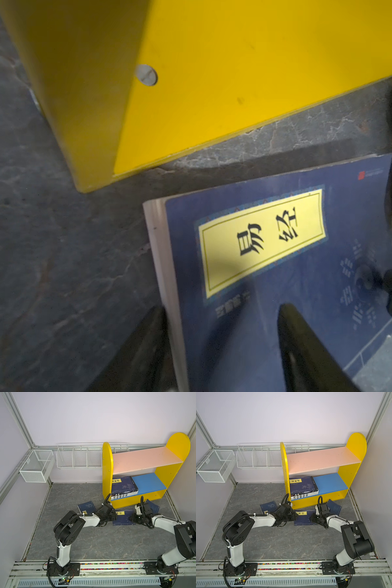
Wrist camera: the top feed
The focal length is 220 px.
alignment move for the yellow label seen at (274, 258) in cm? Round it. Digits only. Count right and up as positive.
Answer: (+3, +0)
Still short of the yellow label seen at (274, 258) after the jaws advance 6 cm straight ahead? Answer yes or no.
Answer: no
